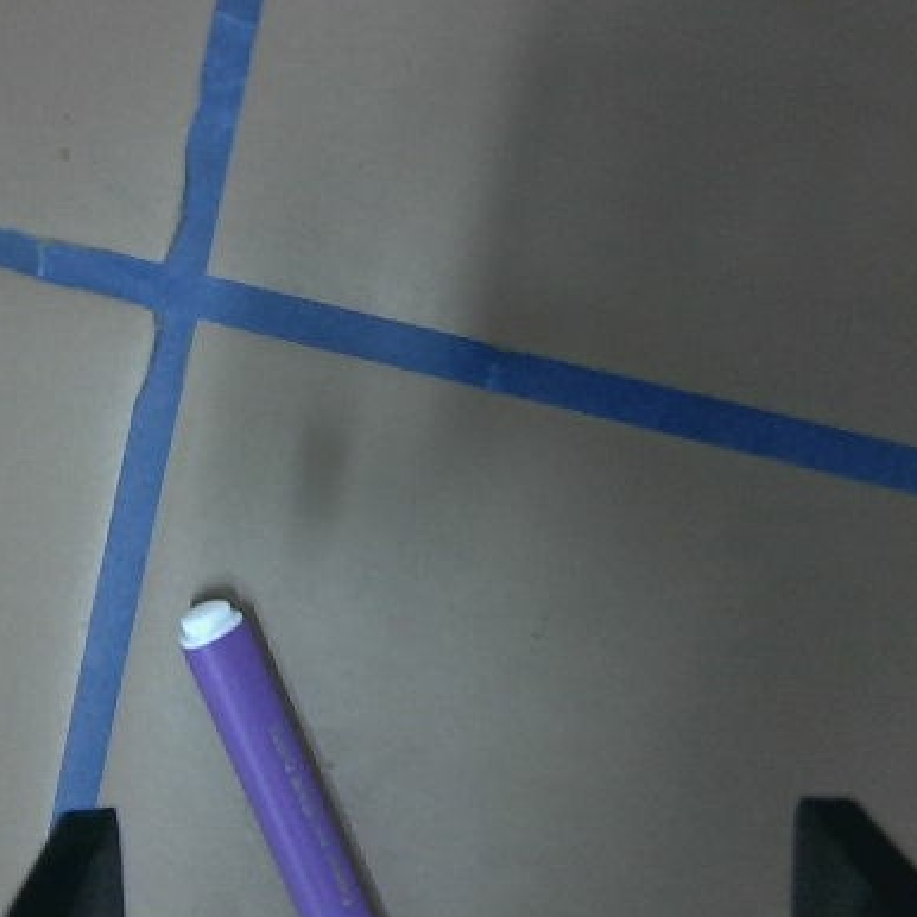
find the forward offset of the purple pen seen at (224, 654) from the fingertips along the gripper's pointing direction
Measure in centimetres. 8.5 centimetres
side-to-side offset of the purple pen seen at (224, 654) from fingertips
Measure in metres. left: 0.044 metres
